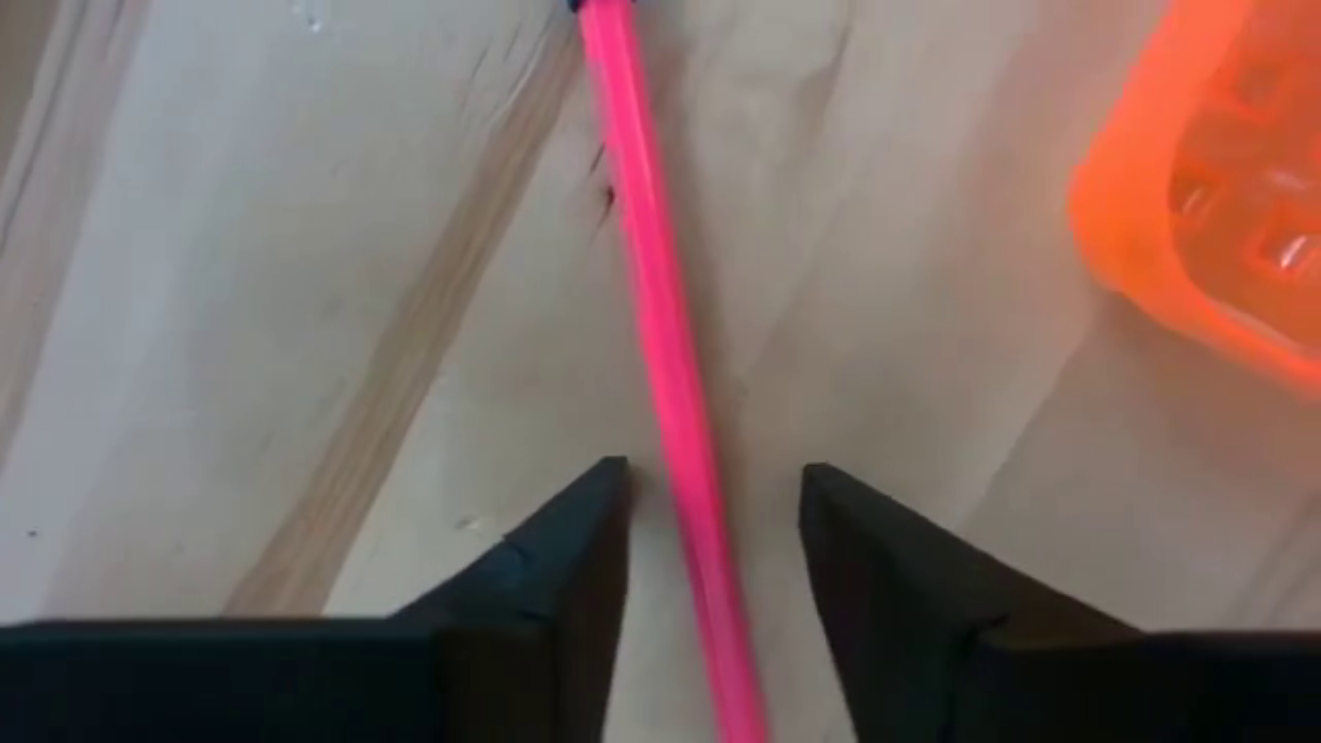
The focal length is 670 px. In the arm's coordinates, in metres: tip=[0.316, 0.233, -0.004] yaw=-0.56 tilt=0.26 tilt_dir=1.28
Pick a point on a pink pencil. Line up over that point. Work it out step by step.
Pink pencil: pixel (611, 44)
Where the gripper would land: (727, 493)
Error right in the image ≈ -0.015 m
Error up in the image ≈ 0.065 m
Image right, in the arm's axes = (cos(yaw), sin(yaw)) = (cos(-0.56), sin(-0.56)) = (0.847, -0.531)
Image up, in the arm's axes = (-sin(yaw), cos(yaw)) = (0.531, 0.847)
Move = error right × image right + error up × image up = -0.015 × (0.847, -0.531) + 0.065 × (0.531, 0.847) = (0.022, 0.063) m
Target = tip + move = (0.316, 0.233) + (0.022, 0.063) = (0.338, 0.296) m
Distance to move = √(0.022² + 0.063²) = 0.067 m
Lined up before moving (within 0.02 m)? 0.067 ≥ 0.02, so no
